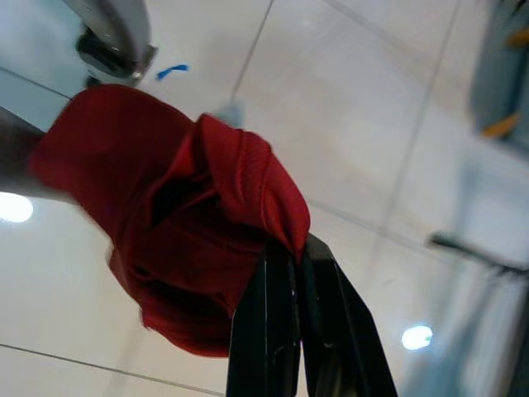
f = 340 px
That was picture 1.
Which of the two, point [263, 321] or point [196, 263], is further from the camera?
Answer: Point [196, 263] is more distant.
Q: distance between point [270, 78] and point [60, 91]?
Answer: That's roughly 20.2 inches.
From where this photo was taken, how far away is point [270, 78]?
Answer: Somewhere near 35.9 inches.
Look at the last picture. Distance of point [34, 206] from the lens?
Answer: I'd estimate 30.2 inches.
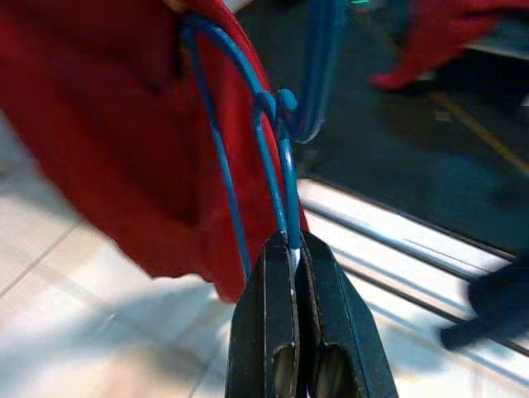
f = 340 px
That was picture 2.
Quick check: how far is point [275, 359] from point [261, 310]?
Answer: Best guess: 0.4 inches.
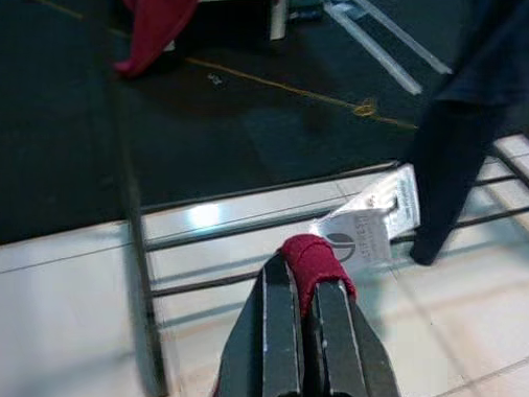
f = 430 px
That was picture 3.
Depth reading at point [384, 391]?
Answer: About 2.7 inches.
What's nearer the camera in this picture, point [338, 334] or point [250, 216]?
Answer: Should be point [338, 334].
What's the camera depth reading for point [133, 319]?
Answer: Estimated at 34.3 inches.
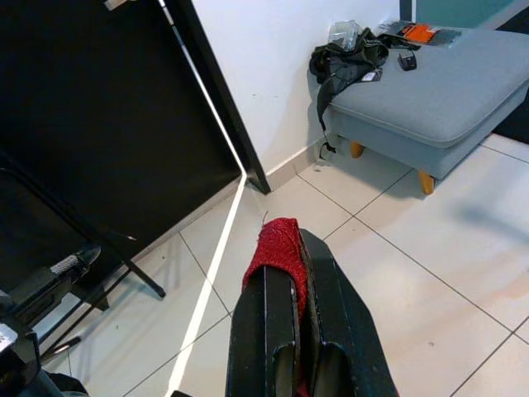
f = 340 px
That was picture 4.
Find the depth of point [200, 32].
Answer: About 37.0 inches.
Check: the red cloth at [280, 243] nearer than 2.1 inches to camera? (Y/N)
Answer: N.
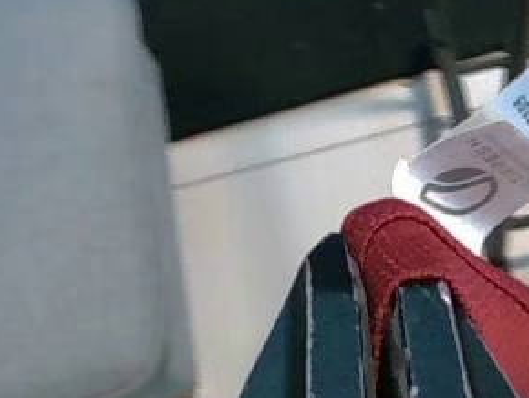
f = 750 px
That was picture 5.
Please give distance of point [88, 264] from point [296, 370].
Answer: Close to 23.9 inches.
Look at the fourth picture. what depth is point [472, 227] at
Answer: 39.9 inches, roughly.
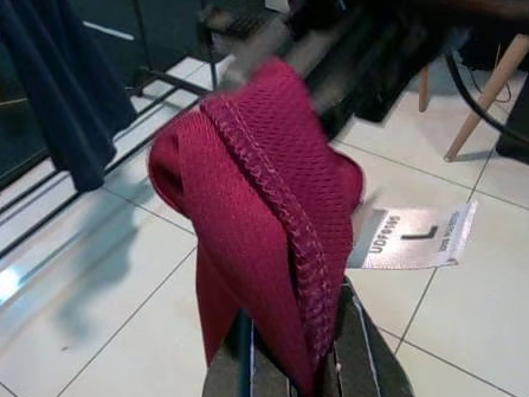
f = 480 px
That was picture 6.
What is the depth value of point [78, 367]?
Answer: Depth: 39.3 inches.
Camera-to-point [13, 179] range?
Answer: 55.5 inches, roughly.
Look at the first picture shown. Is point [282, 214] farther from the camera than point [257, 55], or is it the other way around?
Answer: Point [257, 55] is deeper.
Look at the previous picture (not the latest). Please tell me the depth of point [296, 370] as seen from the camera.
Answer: The depth is 3.1 inches.
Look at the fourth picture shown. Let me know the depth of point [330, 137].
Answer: It's about 52.1 inches away.
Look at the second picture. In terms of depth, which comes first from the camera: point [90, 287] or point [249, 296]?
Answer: Point [249, 296] is nearer.
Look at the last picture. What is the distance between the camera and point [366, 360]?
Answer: It's roughly 2.8 inches from the lens.
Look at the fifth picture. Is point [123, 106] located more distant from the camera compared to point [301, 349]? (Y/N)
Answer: Y.
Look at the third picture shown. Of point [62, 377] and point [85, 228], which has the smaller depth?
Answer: That's point [62, 377].
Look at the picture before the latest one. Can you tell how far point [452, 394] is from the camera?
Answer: 2.9 inches or so.
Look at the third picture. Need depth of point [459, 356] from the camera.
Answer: It's 35.8 inches away.
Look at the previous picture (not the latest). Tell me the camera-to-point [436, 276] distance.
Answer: About 3.3 inches from the camera.
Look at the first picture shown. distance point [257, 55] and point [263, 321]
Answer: About 36.6 inches, straight-line.
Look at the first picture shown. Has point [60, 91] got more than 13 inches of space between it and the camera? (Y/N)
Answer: Y.
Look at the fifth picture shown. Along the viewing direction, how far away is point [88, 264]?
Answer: 26.2 inches or so.
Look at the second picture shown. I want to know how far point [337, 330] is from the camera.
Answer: It's roughly 2.6 inches from the lens.
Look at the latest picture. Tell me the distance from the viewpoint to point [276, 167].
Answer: Point [276, 167] sits about 3.3 inches away.
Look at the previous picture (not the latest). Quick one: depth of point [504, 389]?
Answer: Maybe 3.0 inches.
